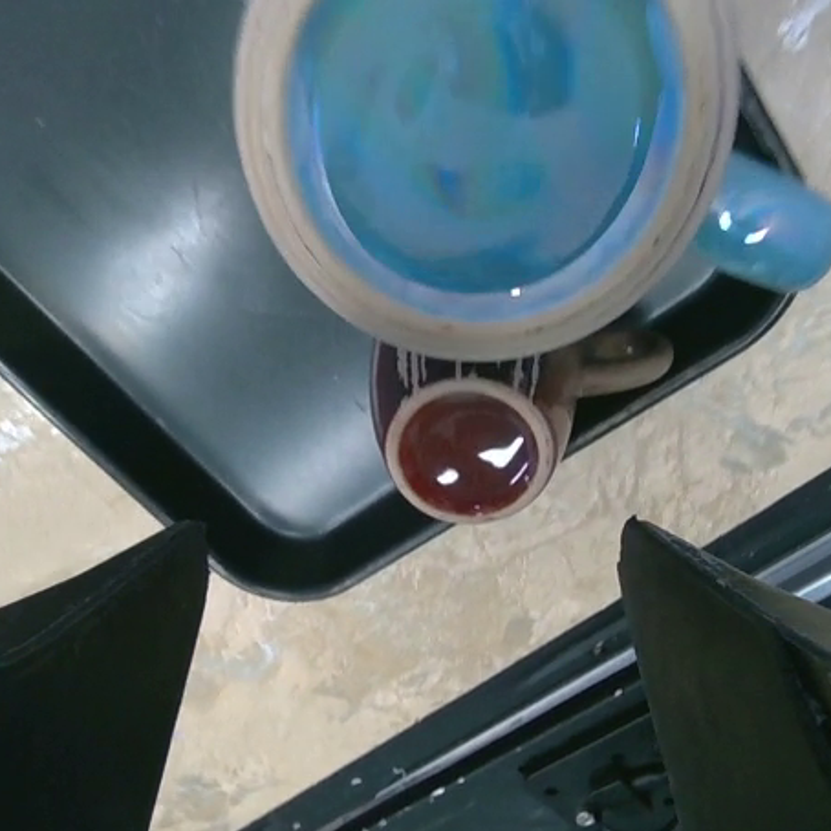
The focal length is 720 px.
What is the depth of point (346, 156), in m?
0.12
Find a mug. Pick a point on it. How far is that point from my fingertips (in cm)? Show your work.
Where the fingertips would meet: at (412, 537), depth ≈ 14.9 cm
Mug: at (480, 174), depth ≈ 11.8 cm
Forward = object depth − fingertip depth = 11.8 − 14.9 = -3.1 cm
Right of the fingertips ≈ 1.2 cm
Down from the fingertips ≈ -6.3 cm
Straight-line distance = √(forward² + right² + down²) = √((-3.1)² + 1.2² + (-6.3)²) = 7.1 cm
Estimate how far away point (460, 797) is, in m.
0.37
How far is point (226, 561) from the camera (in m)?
0.28
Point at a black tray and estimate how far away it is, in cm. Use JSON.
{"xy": [28, 156], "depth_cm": 23.6}
